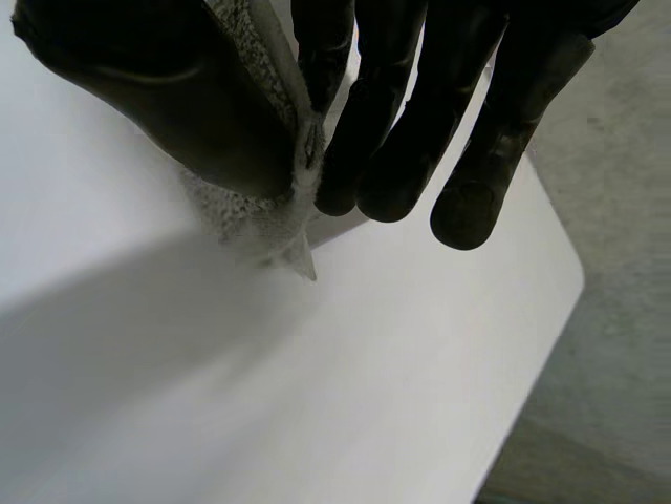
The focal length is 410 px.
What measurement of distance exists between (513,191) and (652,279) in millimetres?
277

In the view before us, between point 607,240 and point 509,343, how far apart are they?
33.8 cm

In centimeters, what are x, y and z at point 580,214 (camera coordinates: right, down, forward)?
(41.3, -5.6, 68.1)

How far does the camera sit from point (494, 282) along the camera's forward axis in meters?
0.482

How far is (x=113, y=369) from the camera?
21.5cm

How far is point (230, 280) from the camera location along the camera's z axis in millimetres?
268

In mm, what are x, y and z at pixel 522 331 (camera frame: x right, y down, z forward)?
(232, 101, 501)

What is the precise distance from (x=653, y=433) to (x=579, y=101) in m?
0.600

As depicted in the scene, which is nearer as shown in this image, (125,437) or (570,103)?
(125,437)

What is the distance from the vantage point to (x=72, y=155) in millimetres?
221

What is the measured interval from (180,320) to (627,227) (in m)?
0.686

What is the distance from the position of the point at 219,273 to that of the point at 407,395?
189mm

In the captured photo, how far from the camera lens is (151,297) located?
235mm

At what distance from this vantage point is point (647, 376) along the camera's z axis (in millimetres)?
704

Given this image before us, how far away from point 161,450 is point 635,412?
847 millimetres

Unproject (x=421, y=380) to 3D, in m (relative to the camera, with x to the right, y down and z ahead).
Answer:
(0.079, 0.115, 0.360)

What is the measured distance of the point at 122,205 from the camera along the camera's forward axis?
23.1 cm

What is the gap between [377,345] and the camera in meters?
0.336

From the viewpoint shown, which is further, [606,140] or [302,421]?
[606,140]

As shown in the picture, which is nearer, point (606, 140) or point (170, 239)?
point (170, 239)

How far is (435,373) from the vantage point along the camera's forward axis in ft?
1.228
